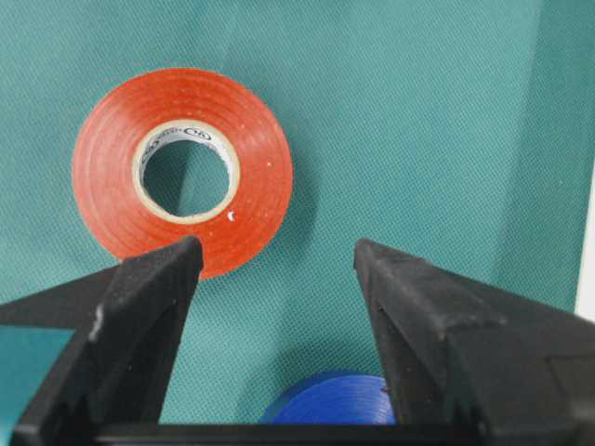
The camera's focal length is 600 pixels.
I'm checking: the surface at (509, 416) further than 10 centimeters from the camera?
nope
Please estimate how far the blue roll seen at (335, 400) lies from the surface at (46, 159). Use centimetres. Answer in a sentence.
A string stretched from the blue roll seen at (335, 400) to the surface at (46, 159) would measure 13.2 centimeters.
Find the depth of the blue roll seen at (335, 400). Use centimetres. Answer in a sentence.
The blue roll seen at (335, 400) is at a depth of 20.7 centimeters.
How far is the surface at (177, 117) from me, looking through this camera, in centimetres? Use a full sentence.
The distance between the camera and the surface at (177, 117) comes out to 20.9 centimeters.
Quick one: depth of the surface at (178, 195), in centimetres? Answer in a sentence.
From the lens, the surface at (178, 195) is about 22.3 centimeters away.
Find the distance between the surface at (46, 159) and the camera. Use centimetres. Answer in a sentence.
The camera sees the surface at (46, 159) at a depth of 21.5 centimeters.
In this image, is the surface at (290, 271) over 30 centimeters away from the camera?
nope
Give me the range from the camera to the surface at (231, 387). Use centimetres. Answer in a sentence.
The camera is separated from the surface at (231, 387) by 21.7 centimeters.
